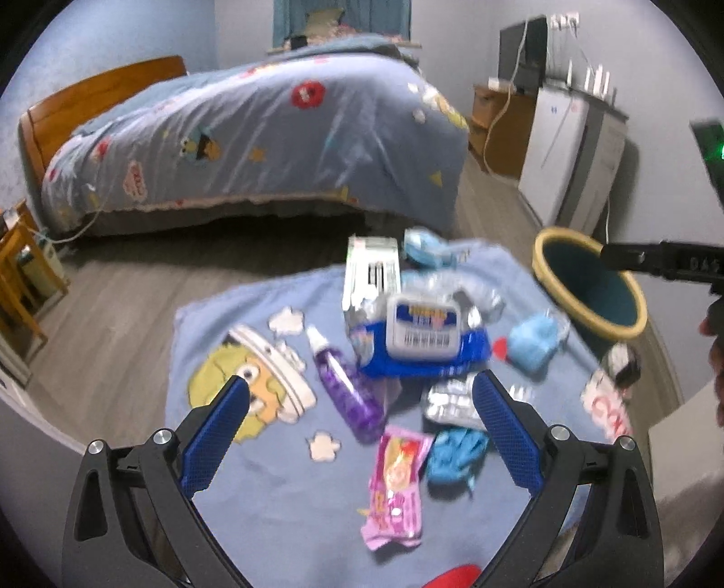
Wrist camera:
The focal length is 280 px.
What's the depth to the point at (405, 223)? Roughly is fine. 66 centimeters
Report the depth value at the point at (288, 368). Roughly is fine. 29 centimeters
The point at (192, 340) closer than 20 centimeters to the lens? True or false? false
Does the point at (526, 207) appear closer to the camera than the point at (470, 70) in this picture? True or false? true
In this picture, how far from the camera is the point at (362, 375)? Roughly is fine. 25 centimeters
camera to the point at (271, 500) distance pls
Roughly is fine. 19 centimeters
